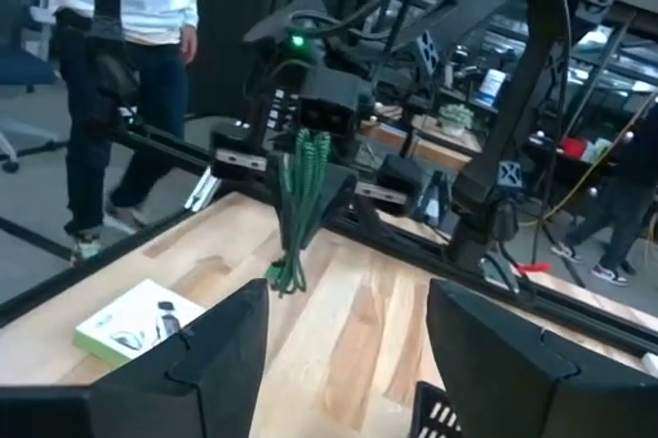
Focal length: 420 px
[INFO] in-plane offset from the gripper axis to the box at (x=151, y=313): left: 147 mm / down: 131 mm
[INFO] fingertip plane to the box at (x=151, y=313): 201 mm
